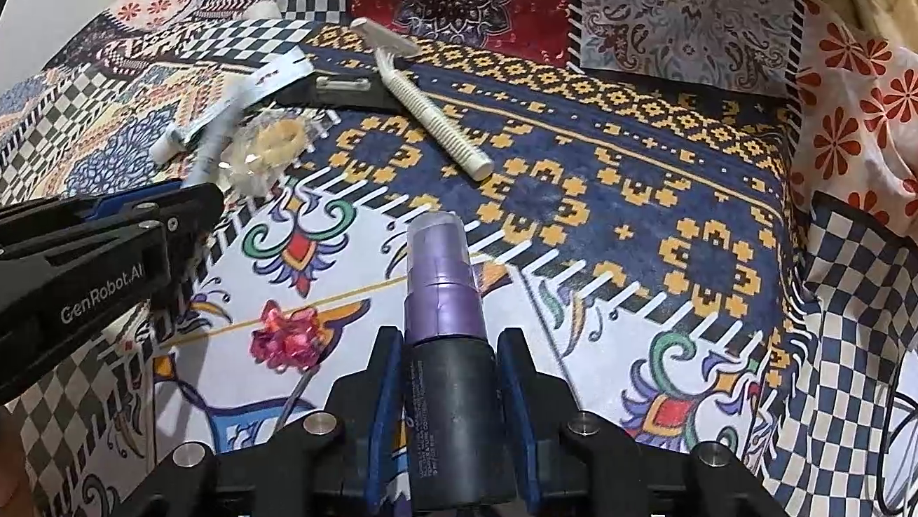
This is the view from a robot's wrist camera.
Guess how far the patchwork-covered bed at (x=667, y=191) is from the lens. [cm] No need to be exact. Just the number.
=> 15
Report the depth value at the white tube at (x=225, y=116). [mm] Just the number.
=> 202
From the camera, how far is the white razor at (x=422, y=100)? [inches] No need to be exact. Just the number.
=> 7
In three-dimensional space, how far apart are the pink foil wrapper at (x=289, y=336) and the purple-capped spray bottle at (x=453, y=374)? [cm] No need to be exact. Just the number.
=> 6
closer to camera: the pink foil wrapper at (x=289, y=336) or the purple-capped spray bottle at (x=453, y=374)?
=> purple-capped spray bottle
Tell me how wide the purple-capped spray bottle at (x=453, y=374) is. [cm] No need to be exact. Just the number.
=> 2
